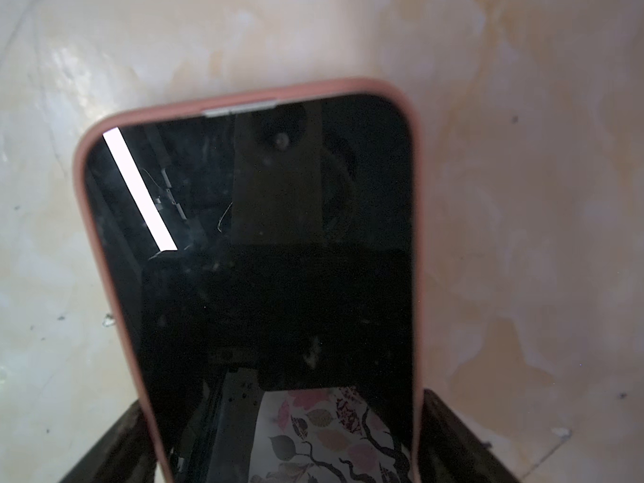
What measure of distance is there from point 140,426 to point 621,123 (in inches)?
5.49

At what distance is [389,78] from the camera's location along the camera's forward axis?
3.01 inches

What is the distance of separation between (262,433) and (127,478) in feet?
0.108

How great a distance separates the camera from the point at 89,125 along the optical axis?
0.069 meters

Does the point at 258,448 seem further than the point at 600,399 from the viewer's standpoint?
No

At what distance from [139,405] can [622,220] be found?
0.452 feet

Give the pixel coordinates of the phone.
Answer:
(261, 277)

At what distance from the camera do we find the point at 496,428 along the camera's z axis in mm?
114

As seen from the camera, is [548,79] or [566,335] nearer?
[548,79]

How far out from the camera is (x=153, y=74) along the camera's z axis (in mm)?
68

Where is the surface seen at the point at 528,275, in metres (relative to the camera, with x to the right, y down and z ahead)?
(0.057, 0.009, 0.098)

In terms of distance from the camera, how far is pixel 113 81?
0.219ft

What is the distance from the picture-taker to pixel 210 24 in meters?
0.067

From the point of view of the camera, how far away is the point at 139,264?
6.9 cm

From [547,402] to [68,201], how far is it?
5.98 inches

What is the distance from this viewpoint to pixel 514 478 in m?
0.066

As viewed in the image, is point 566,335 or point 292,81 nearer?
point 292,81

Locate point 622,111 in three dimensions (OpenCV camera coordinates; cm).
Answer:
(7.4, -3.1, 8.8)
